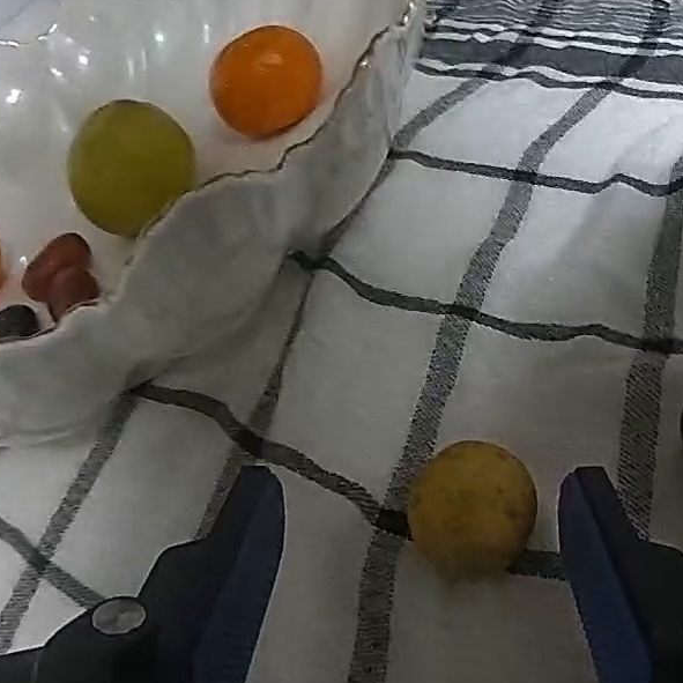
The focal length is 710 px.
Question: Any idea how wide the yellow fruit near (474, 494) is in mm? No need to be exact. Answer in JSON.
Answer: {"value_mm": 25}

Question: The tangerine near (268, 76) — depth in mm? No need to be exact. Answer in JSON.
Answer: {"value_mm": 248}

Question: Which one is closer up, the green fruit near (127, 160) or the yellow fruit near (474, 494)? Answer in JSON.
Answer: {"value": "yellow fruit"}

